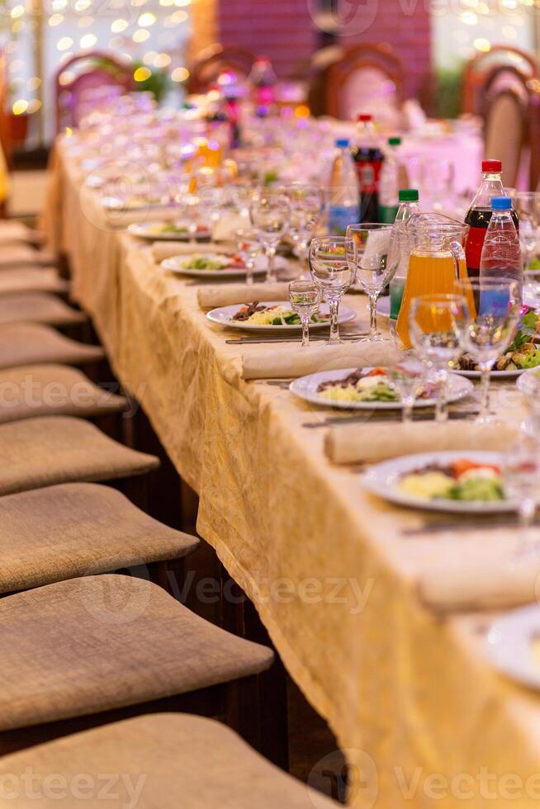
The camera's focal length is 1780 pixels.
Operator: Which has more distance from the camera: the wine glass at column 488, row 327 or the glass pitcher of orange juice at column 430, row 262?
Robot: The glass pitcher of orange juice, by depth.
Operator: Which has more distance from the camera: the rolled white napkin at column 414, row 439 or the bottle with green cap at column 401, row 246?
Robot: The bottle with green cap, by depth.
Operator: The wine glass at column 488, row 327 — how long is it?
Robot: It measures roughly 18.5 centimeters.
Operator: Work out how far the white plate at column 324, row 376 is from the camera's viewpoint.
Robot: Its depth is about 251.6 centimeters.
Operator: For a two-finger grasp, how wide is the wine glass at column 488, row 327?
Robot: My estimate is 6.6 centimeters.
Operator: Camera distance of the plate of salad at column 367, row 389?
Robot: Approximately 241.5 centimeters.
